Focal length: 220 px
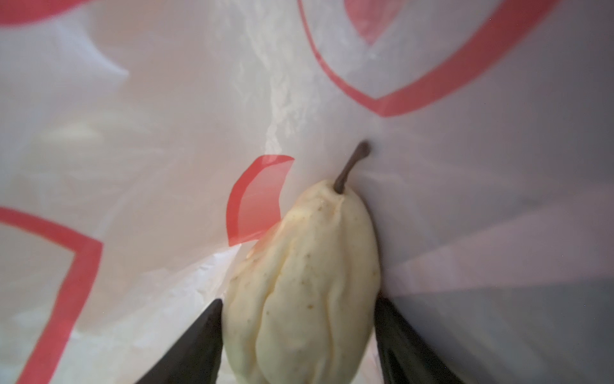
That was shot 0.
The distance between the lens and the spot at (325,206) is 3.2 inches.
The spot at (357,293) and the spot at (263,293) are 1.3 inches apart.
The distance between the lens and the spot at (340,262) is 3.0 inches.
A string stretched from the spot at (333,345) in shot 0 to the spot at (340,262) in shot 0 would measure 1.0 inches.
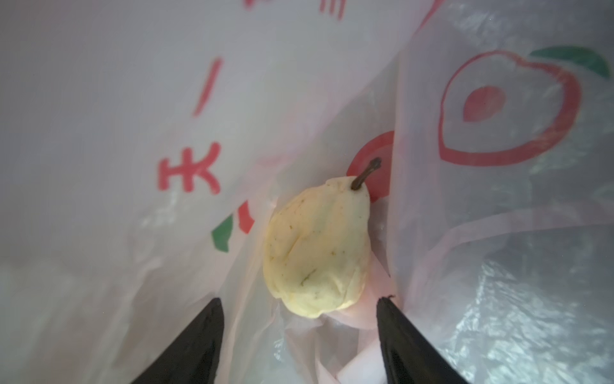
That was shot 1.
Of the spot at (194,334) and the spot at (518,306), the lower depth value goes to the spot at (194,334).
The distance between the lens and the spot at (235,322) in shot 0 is 3.0 inches.
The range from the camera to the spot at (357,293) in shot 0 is 3.1 inches.
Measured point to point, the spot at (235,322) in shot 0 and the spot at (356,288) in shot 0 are 1.8 inches apart.
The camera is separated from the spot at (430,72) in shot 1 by 4.4 inches.
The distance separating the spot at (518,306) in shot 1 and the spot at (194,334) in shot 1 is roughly 5.6 inches.
